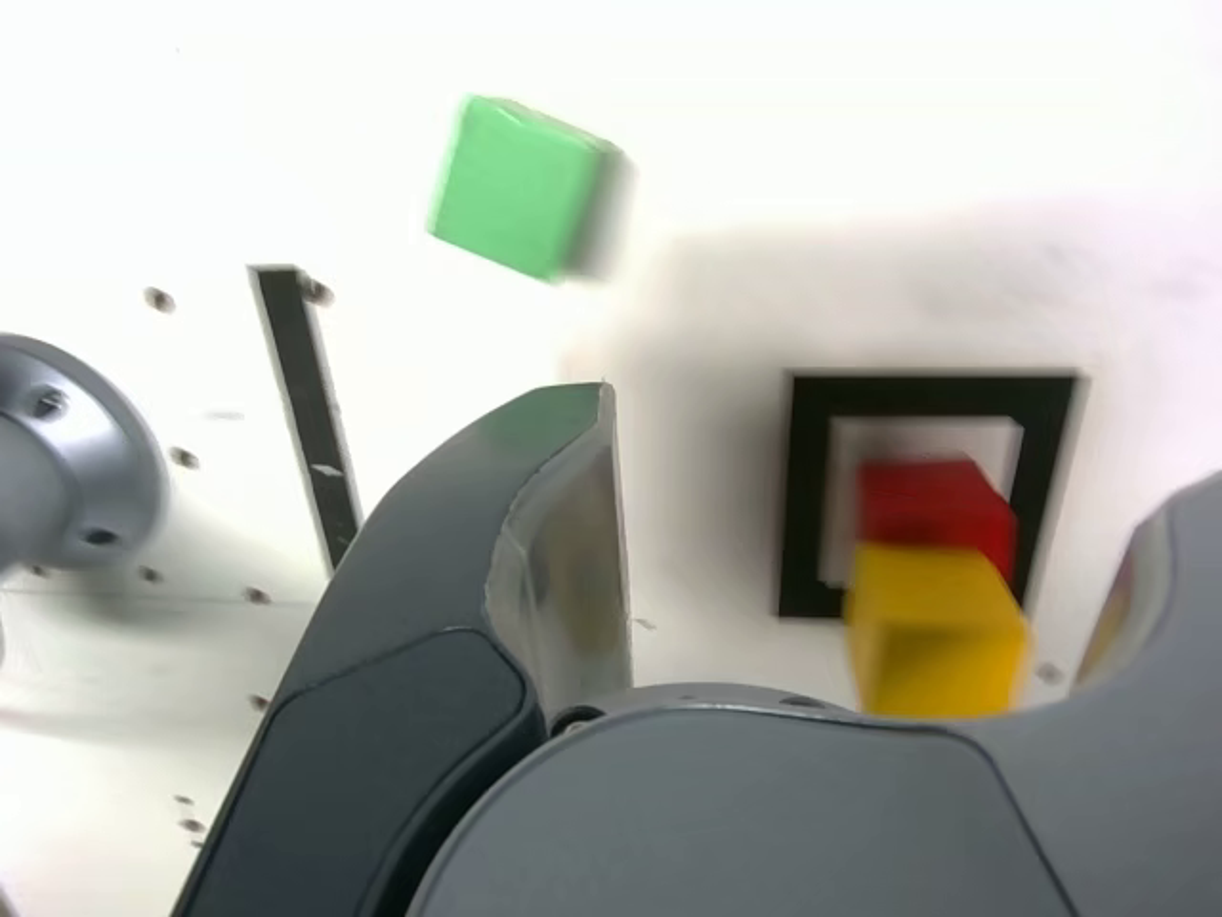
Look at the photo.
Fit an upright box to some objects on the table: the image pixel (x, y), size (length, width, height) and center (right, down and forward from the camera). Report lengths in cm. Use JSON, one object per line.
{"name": "red cube", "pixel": [928, 503], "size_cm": [4.6, 2.1, 4.2], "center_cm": [10.6, 1.4, 25.2]}

